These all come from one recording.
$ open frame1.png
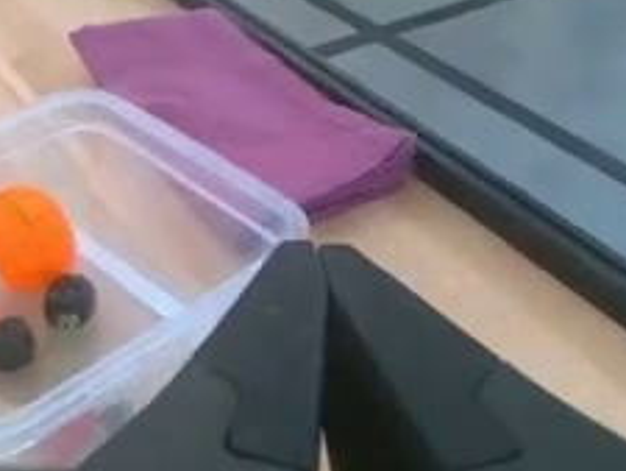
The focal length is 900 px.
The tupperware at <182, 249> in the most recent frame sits 458 mm from the camera.
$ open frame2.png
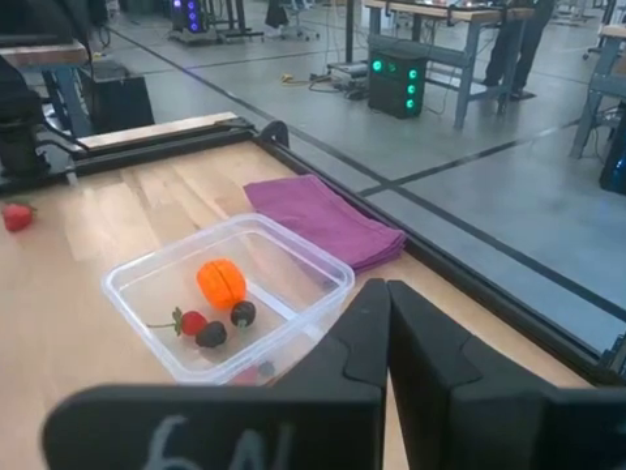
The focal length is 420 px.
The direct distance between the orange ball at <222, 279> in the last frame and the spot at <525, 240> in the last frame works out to 1970 mm.
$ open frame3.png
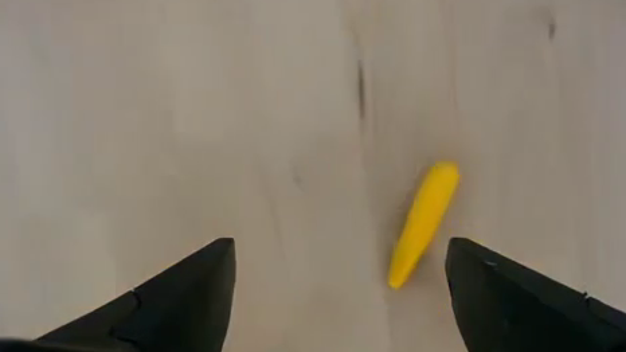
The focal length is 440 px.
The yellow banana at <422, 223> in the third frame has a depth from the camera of 211 mm.
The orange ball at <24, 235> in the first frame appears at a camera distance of 402 mm.
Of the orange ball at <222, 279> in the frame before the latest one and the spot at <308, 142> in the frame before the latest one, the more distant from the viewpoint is the spot at <308, 142> in the frame before the latest one.
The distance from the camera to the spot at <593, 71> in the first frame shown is 2422 mm.
